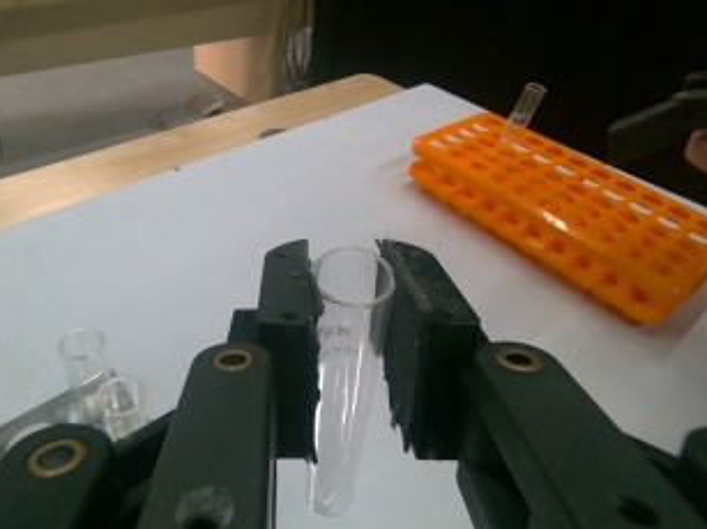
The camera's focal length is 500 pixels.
(1) Let me know the length of the orange rack. (in millimetres) A rough figure will do.
Solution: 238 mm
(2) I want to know how far the orange rack is from the camera. (in millimetres) A rough figure will do.
Solution: 368 mm
